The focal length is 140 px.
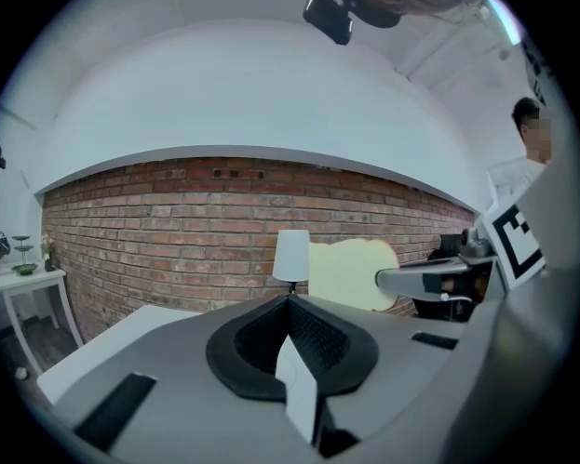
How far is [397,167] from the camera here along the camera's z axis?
0.570 m

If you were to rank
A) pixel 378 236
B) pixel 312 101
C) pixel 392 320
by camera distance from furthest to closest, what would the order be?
pixel 378 236, pixel 312 101, pixel 392 320

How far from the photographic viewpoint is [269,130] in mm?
443

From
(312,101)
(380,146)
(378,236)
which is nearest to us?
(312,101)

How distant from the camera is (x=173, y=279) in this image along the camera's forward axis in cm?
48.9

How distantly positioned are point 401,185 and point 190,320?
3.605 ft

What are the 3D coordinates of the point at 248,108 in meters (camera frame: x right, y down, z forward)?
(-0.160, -0.478, 0.424)

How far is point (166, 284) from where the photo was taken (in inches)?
18.85

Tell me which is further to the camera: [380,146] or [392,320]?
[380,146]

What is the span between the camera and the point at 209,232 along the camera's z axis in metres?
0.532

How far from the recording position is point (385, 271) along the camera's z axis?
14.8cm

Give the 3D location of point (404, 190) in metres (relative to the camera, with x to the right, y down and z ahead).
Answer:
(0.752, -0.275, 0.755)

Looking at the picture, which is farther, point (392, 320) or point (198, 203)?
point (198, 203)

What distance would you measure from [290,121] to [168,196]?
1.974ft

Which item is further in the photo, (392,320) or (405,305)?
(405,305)

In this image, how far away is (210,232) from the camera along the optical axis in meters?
0.533

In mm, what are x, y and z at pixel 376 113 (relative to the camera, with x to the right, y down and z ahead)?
(468, -637, 551)

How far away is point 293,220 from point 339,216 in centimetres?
22.4

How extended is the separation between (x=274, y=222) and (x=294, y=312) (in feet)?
1.660

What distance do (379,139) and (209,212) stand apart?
0.854m

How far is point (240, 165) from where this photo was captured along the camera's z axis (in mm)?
558

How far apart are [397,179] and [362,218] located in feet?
1.035

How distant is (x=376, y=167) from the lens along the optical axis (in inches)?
21.70
